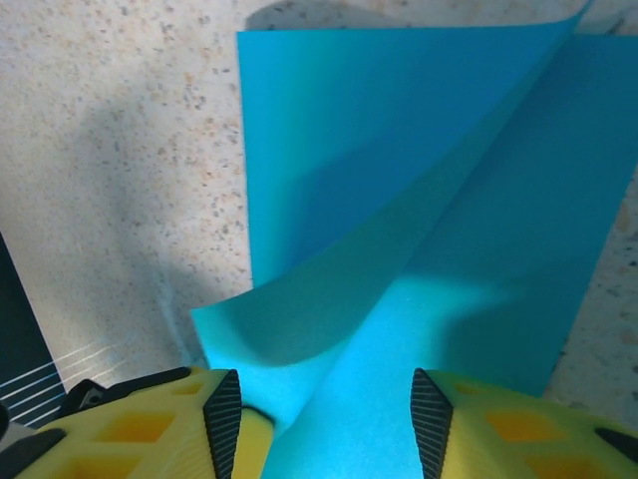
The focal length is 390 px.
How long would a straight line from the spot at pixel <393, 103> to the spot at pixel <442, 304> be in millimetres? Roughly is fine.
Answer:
46
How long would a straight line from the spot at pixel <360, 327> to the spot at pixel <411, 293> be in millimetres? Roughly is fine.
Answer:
22
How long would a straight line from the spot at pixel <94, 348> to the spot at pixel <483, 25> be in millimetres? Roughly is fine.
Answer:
398
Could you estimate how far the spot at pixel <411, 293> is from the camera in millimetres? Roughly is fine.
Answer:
94
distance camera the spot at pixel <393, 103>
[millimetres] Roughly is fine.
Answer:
82
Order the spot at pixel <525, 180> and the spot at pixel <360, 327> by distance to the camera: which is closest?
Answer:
spot at pixel <525, 180>
